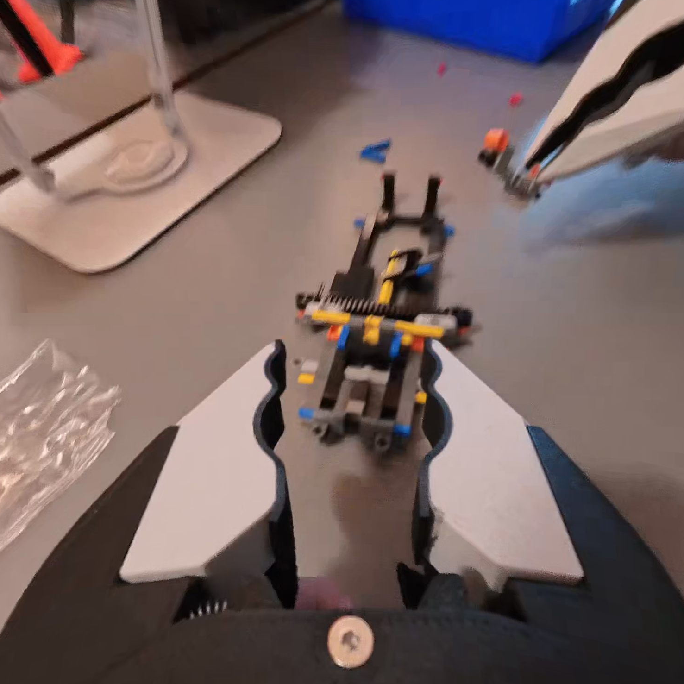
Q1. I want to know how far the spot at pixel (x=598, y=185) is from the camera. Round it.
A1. That's 29 cm.

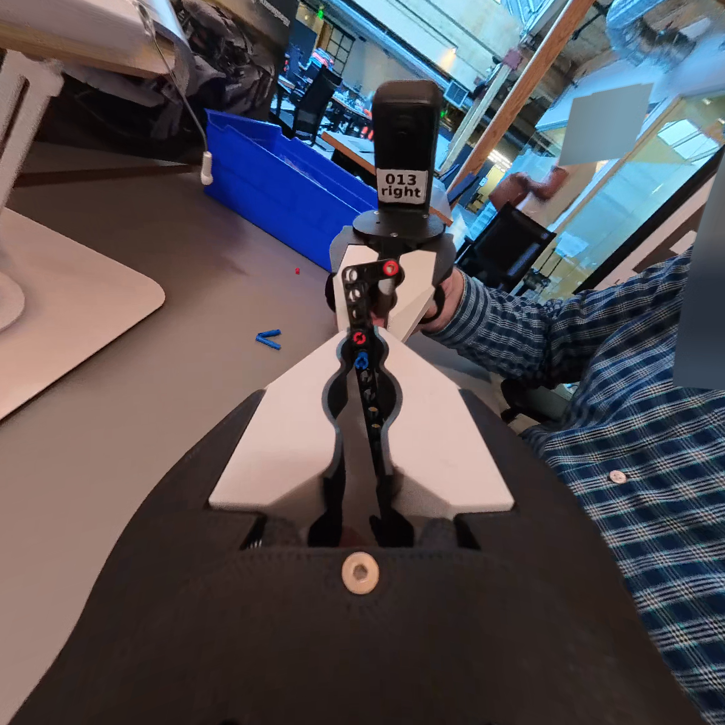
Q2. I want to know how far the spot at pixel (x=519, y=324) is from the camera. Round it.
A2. That's 40 cm.

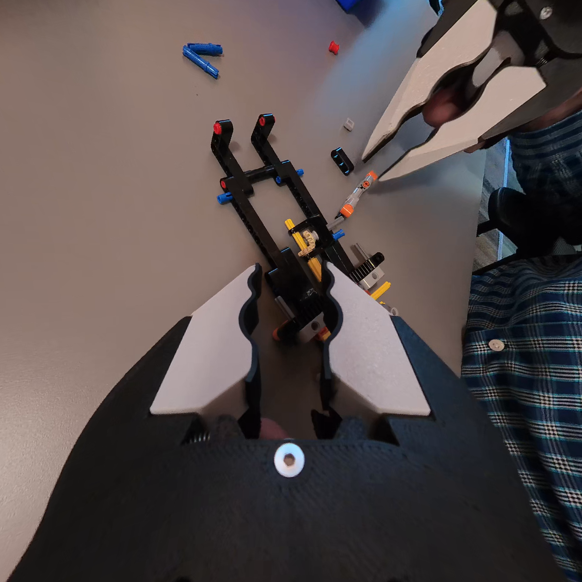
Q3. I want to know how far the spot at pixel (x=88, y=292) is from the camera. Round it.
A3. That's 11 cm.

